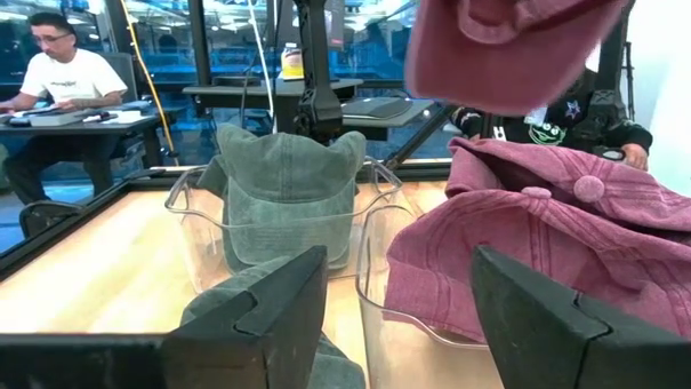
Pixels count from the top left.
How far forward until the jaws are level with the maroon hat located at [572, 212]? Roughly is fine. Answer: About 12 cm.
For alignment with the carried grey hat located at [280, 177], is a rightward move of the end effector required? Answer: No.
Estimate how far the maroon hat located at [572, 212] sits to the left or right of the gripper tips. Roughly is fine. Answer: Right 12 cm.
remaining fingertip advance to the carried grey hat located at [280, 177]? Roughly is fine. Answer: About 31 cm.
